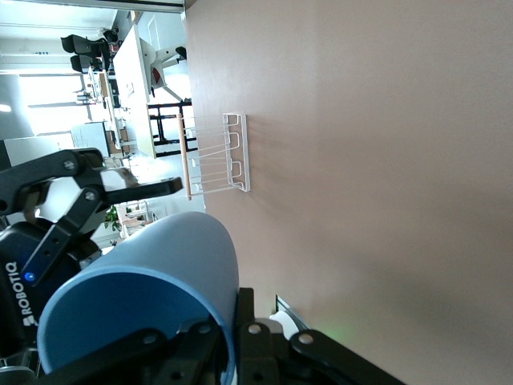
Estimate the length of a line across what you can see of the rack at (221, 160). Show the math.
Actual size: about 26.9 cm
Edge pixels: (212, 118), (215, 191)
Size in the image = sqrt((215 - 212)^2 + (191 - 118)^2) = 73 px
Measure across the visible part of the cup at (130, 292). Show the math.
Actual size: about 7.1 cm
Edge pixels: (59, 288), (235, 299)
Size in the image = sqrt((235 - 59)^2 + (299 - 288)^2) = 176 px
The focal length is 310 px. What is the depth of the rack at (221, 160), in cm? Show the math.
Distance = focal length * actual size / size in the image = 310 * 26.9 / 73 = 114.2 cm
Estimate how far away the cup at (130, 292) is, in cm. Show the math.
Distance = focal length * actual size / size in the image = 310 * 7.1 / 176 = 12.5 cm
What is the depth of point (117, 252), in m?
0.130
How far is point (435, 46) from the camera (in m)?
0.383
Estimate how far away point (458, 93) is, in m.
0.371
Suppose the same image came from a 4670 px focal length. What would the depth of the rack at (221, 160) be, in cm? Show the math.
Distance = focal length * actual size / size in the image = 4670 * 26.9 / 73 = 1720.9 cm
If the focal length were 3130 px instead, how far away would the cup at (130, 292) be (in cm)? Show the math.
Distance = focal length * actual size / size in the image = 3130 * 7.1 / 176 = 126.3 cm
